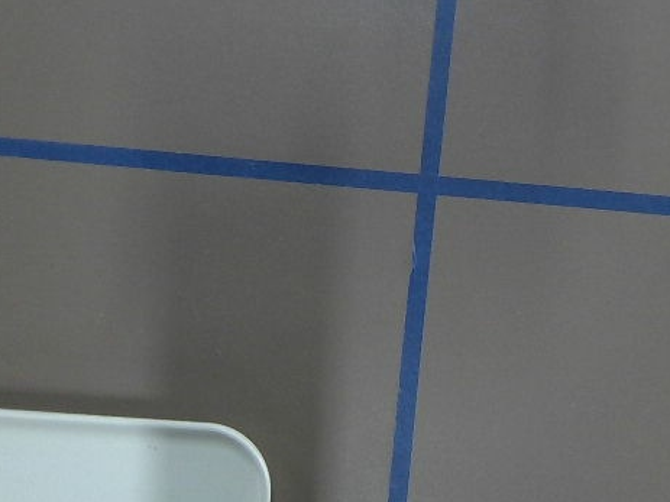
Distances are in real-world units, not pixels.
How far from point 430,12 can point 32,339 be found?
0.274 metres

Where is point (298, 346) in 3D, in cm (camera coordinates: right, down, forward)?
(-1.9, 5.1, 35.6)

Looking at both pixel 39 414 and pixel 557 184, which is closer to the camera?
pixel 557 184

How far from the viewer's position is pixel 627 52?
1.112 ft

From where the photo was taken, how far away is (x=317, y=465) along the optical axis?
1.167ft

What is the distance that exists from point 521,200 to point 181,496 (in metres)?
0.238

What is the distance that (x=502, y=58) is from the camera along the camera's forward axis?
345mm

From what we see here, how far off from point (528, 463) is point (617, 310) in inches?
3.67

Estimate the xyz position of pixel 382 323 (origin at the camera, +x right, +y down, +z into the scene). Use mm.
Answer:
(25, 38, 352)

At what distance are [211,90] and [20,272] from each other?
14.2 cm

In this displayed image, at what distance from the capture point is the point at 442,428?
0.350 metres

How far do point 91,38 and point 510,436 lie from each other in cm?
30.7

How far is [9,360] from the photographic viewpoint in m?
0.371

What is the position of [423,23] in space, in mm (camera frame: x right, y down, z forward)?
(47, -120, 349)

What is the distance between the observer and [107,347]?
0.366m

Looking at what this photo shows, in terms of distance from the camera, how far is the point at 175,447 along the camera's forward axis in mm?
359

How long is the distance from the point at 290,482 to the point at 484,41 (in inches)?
10.03

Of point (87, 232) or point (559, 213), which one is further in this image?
point (87, 232)

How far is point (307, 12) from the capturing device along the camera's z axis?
355 millimetres

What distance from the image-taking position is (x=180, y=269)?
0.362m
